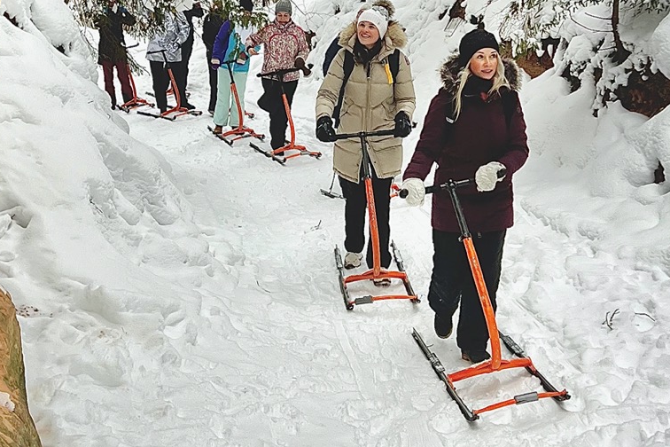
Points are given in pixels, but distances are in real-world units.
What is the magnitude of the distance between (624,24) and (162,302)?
18.5 ft

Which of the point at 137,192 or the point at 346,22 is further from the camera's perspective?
the point at 346,22

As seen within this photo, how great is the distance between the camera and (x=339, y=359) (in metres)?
4.73

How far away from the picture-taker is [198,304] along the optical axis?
515 cm

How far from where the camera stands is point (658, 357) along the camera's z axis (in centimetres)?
434

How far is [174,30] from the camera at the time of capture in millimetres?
12267

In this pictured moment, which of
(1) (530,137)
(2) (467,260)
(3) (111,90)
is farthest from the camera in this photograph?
(3) (111,90)

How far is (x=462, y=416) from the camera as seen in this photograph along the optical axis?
4.00m

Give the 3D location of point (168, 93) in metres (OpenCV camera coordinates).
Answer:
(-3.96, -3.09, 15.60)

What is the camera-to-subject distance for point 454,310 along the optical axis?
15.7 ft

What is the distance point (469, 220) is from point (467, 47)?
104cm

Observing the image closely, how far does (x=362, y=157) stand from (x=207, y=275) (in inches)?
65.8

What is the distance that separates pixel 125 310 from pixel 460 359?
2.30m

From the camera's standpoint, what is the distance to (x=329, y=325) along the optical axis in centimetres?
525

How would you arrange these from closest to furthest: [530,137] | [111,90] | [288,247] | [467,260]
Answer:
[467,260], [288,247], [530,137], [111,90]

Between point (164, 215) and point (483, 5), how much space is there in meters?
6.97

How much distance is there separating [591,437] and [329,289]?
265 cm

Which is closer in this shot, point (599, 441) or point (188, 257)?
point (599, 441)

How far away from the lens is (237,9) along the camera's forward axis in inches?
269

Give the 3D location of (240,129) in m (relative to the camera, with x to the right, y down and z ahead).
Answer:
(-1.61, -1.59, 11.25)

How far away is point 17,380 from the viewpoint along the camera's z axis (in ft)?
10.9

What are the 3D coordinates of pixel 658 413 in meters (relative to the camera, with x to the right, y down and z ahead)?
(1.71, 1.00, 3.81)

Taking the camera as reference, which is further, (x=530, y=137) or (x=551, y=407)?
(x=530, y=137)
